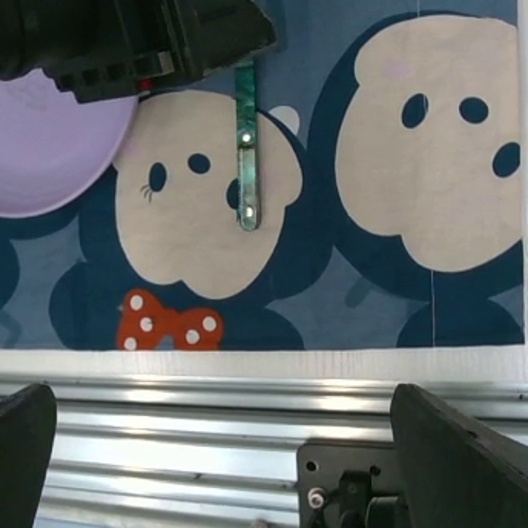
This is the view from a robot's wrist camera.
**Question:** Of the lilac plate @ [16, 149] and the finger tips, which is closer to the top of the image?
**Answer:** The lilac plate @ [16, 149] is closer to the top edge than the finger tips.

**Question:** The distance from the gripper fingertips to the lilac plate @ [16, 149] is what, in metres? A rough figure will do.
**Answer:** 0.35 m away.

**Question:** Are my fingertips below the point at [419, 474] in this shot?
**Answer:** No.

